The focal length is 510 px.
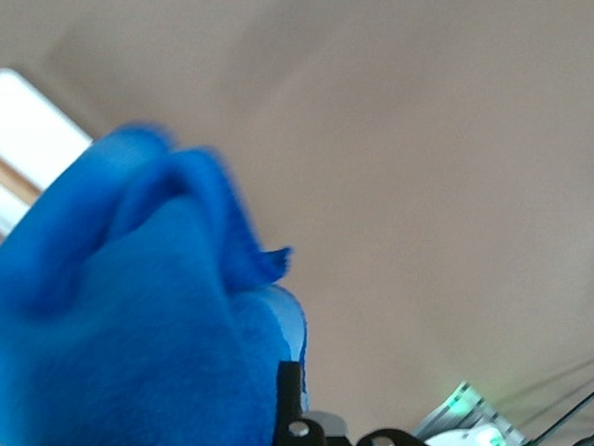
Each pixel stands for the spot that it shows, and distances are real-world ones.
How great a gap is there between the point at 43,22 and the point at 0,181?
0.147 m

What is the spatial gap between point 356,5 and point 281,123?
0.408ft

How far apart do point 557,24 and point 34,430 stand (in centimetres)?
56.2

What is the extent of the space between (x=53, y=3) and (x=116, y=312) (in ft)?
1.112

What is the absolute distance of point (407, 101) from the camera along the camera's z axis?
48.9 cm

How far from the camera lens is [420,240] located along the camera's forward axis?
54.9 cm

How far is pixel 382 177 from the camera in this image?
1.675 feet

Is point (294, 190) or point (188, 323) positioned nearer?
point (188, 323)

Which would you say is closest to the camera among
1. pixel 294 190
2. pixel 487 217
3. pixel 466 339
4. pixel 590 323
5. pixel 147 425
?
pixel 147 425

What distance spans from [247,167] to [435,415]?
408 mm

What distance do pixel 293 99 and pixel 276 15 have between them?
0.074m

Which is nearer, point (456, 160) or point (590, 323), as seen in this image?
point (456, 160)

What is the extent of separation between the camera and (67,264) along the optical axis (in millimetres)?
151

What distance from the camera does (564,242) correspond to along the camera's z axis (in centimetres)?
60.5

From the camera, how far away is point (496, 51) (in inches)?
19.50

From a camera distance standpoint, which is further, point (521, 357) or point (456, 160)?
point (521, 357)

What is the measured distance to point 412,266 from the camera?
0.558 meters

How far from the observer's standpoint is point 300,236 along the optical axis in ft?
1.673

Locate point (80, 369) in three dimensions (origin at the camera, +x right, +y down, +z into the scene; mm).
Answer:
(-54, 36, 128)

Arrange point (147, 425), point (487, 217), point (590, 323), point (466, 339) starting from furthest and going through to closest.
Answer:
point (590, 323) → point (466, 339) → point (487, 217) → point (147, 425)

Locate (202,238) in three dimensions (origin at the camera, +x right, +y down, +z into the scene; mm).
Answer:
(-29, 5, 159)

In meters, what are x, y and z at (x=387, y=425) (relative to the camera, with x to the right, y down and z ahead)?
(0.111, 0.247, 0.631)

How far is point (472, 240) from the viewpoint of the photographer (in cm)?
56.8
